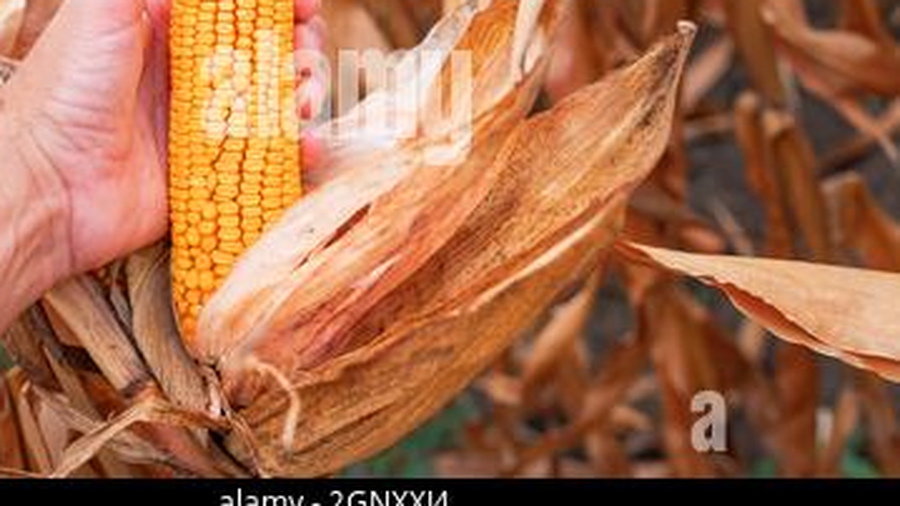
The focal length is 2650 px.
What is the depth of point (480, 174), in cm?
98.6
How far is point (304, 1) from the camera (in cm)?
109.6
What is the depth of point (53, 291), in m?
1.034
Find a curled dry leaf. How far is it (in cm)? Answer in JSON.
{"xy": [429, 261], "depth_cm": 100.8}
